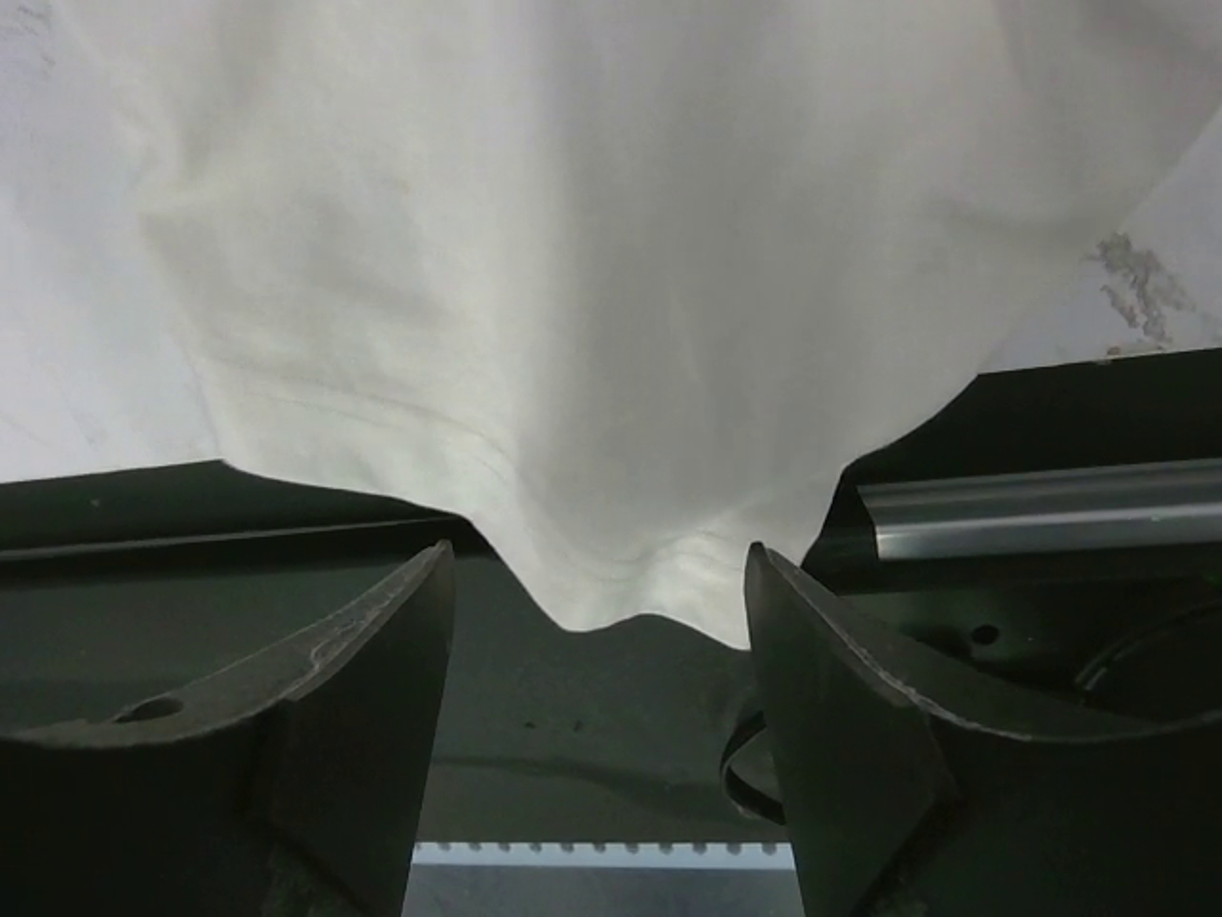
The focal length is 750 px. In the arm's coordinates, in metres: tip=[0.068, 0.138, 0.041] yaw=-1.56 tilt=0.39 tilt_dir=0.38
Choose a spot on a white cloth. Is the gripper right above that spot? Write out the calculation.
White cloth: pixel (579, 276)
Going straight down, the gripper lands at: (616, 489)
Offset right in the image ≈ -0.008 m
Offset up in the image ≈ 0.048 m
Image right, in the arm's axes = (cos(yaw), sin(yaw)) = (cos(-1.56), sin(-1.56)) = (0.011, -1.000)
Image up, in the arm's axes = (-sin(yaw), cos(yaw)) = (1.000, 0.011)
Move = offset right * image right + offset up * image up = -0.008 * (0.011, -1.000) + 0.048 * (1.000, 0.011) = (0.048, 0.009) m
New position = tip + move = (0.068, 0.138) + (0.048, 0.009) = (0.116, 0.147) m
Distance to move = sqrt(0.048^2 + 0.009^2) = 0.049 m
Lined up (within 0.02 m)? 0.049 >= 0.02, so no
